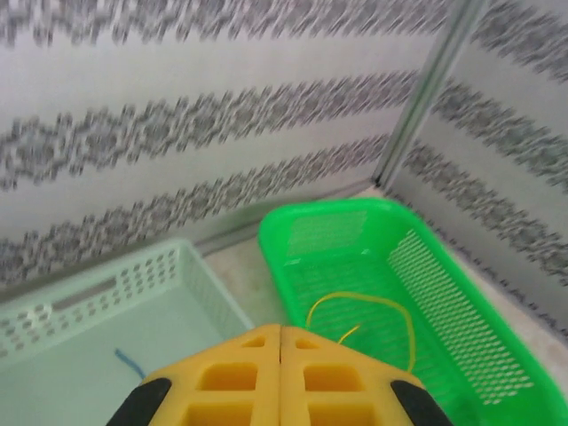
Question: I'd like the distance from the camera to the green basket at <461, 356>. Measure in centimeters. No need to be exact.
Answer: Roughly 46 centimeters.

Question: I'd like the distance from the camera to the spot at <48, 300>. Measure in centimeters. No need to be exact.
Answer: Roughly 36 centimeters.

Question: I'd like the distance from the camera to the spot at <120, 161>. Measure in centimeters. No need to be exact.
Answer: Roughly 39 centimeters.

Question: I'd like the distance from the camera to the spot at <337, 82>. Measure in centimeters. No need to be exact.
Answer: Roughly 53 centimeters.

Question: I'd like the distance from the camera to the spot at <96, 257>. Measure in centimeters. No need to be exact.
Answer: Roughly 46 centimeters.

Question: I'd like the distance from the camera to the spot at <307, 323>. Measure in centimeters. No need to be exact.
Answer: Roughly 48 centimeters.

